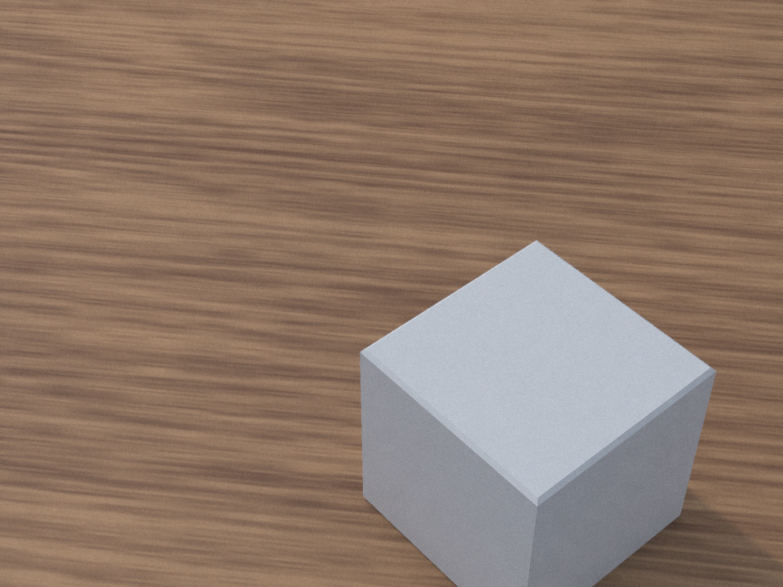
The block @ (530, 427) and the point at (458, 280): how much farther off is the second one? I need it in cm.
~10.3 centimeters
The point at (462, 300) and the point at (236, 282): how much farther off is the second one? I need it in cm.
~7.7 centimeters
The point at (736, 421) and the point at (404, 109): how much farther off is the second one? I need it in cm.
~8.7 centimeters
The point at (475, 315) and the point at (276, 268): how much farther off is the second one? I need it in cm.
~8.4 centimeters
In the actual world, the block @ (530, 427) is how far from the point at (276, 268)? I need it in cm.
~12.6 centimeters
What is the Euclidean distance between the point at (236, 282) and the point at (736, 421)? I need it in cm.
~13.6 centimeters
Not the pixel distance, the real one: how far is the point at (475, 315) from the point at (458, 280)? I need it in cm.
~8.2 centimeters
